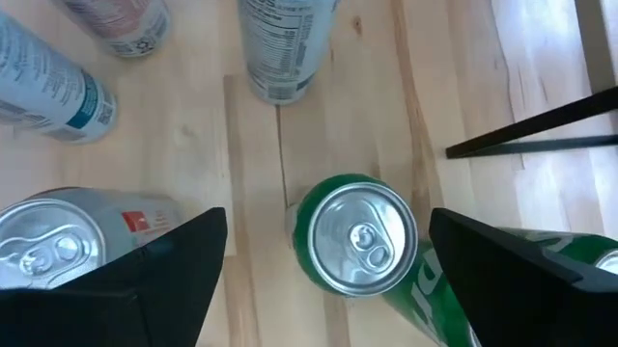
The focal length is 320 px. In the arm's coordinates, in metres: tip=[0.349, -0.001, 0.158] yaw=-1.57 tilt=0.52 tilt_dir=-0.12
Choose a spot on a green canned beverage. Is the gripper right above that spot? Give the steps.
Green canned beverage: pixel (351, 223)
Spot straight below the gripper: (323, 222)
Offset right in the image ~ 0.013 m
Offset up in the image ~ 0.000 m
Image right, in the arm's axes = (cos(yaw), sin(yaw)) = (cos(-1.57), sin(-1.57)) = (0.001, -1.000)
Image up, in the arm's axes = (-sin(yaw), cos(yaw)) = (1.000, 0.001)
Move = offset right * image right + offset up * image up = 0.013 * (0.001, -1.000) + 0.000 * (1.000, 0.001) = (0.000, -0.013) m
New position = tip + move = (0.349, -0.001) + (0.000, -0.013) = (0.349, -0.014) m
Length of the move = sqrt(0.000**2 + (-0.013)**2) = 0.013 m
Lined up (within 0.02 m)? 0.013 < 0.02, so yes
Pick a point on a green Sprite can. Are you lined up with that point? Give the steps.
Green Sprite can: pixel (423, 299)
Spot straight below the gripper: (323, 222)
Offset right in the image ~ 0.064 m
Offset up in the image ~ -0.045 m
Image right, in the arm's axes = (cos(yaw), sin(yaw)) = (cos(-1.57), sin(-1.57)) = (0.001, -1.000)
Image up, in the arm's axes = (-sin(yaw), cos(yaw)) = (1.000, 0.001)
Move = offset right * image right + offset up * image up = 0.064 * (0.001, -1.000) + (-0.045) * (1.000, 0.001) = (-0.045, -0.064) m
New position = tip + move = (0.349, -0.001) + (-0.045, -0.064) = (0.304, -0.065) m
Length of the move = sqrt((-0.045)**2 + (-0.064)**2) = 0.078 m
Lined up (within 0.02 m)? 0.078 >= 0.02, so no
